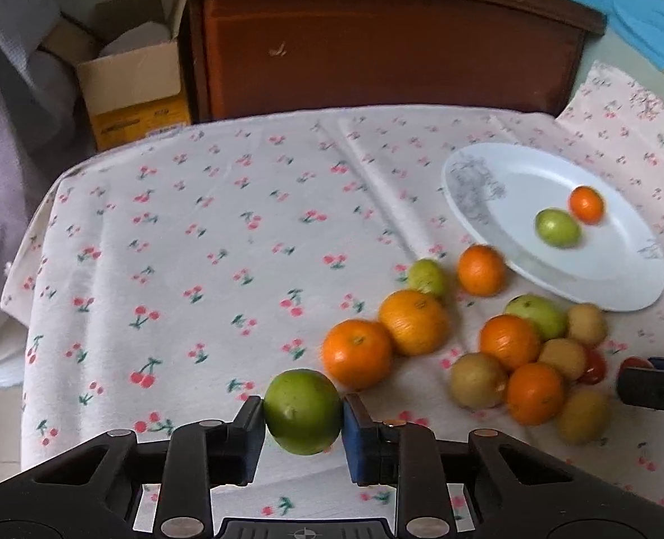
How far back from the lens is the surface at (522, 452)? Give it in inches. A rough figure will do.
Around 3 in.
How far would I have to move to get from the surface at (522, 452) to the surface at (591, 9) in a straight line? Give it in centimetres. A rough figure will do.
53 cm or so.
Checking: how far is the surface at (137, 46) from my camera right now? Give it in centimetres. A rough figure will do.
The depth is 52 cm.
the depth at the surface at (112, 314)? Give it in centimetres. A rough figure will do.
Around 21 cm.
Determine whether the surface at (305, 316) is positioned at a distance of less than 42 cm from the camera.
yes
